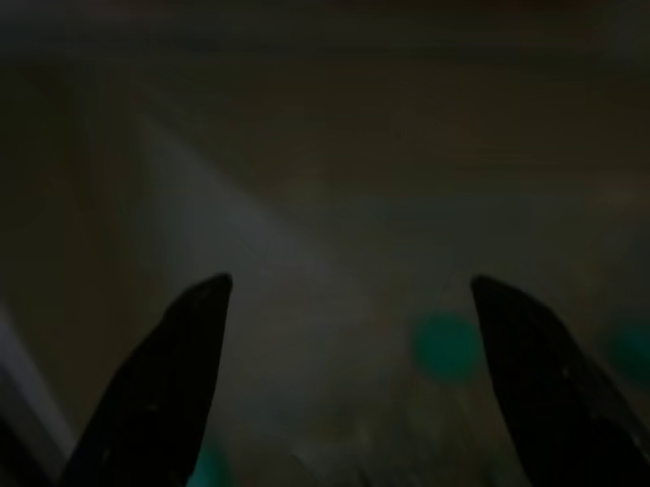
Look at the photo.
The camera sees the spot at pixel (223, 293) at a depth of 0.101 m.
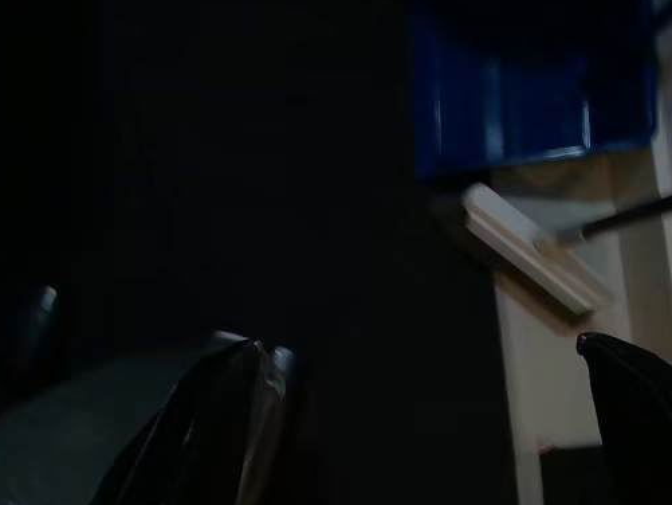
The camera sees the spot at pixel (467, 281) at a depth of 0.596 m.
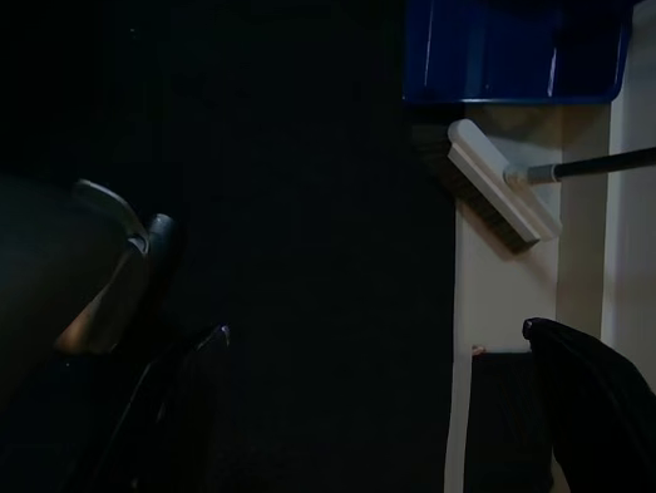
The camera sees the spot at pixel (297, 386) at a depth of 0.617 m.
